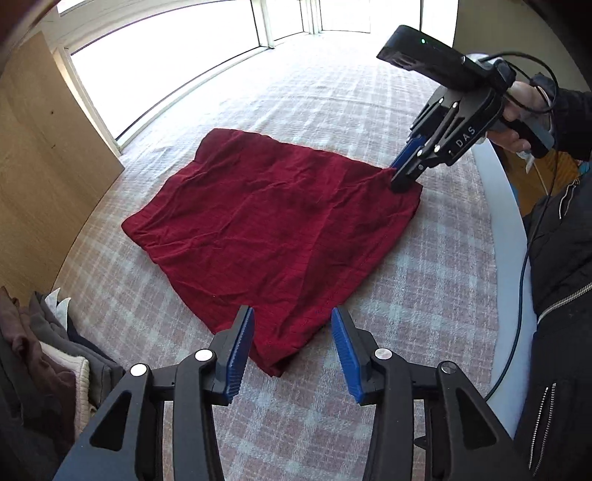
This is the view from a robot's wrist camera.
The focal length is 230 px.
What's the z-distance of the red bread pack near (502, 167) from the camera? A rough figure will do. no red bread pack in view
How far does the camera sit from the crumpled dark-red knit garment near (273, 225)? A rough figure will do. 8 inches
